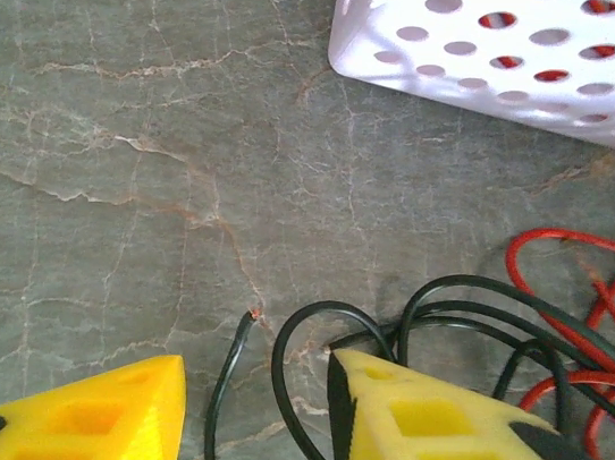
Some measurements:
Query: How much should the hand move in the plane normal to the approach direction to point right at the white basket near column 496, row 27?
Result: Right: 6.1 centimeters and up: 6.5 centimeters
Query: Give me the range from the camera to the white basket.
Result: 11.1 centimeters
